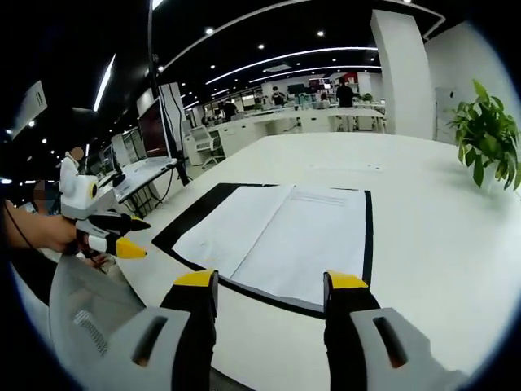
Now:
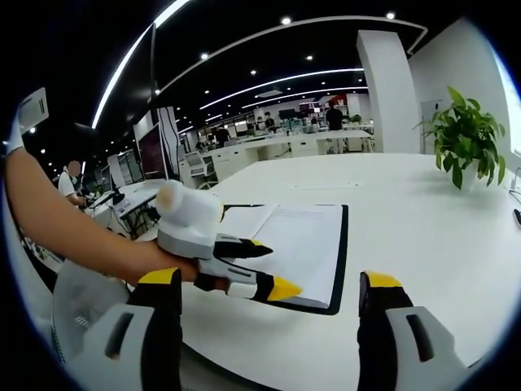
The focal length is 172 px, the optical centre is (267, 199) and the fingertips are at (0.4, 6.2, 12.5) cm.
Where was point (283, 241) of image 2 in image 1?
[304, 230]
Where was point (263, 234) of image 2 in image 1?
[280, 219]
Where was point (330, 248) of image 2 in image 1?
[356, 239]
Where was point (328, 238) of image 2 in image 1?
[352, 227]
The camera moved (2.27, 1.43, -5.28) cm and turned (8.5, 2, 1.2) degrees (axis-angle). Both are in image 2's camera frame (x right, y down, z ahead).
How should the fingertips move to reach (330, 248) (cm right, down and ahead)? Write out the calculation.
In image 1: (356, 239)
Lens distortion: too large to triangulate
Depth ≈ 29.2 cm
Right of the camera ≈ 11.7 cm
Down from the camera ≈ 9.0 cm
From the fingertips = (right, down, depth) - fingertips = (11.7, 9.0, 29.2) - (0.4, 6.2, 12.5) = (11.3, 2.8, 16.7) cm
Would closing now pinch that exact spot? no
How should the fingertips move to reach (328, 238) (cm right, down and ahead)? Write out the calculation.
In image 1: (352, 227)
Lens distortion: too large to triangulate
Depth ≈ 32.3 cm
Right of the camera ≈ 12.3 cm
Down from the camera ≈ 7.7 cm
From the fingertips = (right, down, depth) - fingertips = (12.3, 7.7, 32.3) - (0.4, 6.2, 12.5) = (11.9, 1.5, 19.8) cm
Would closing now pinch that exact spot? no
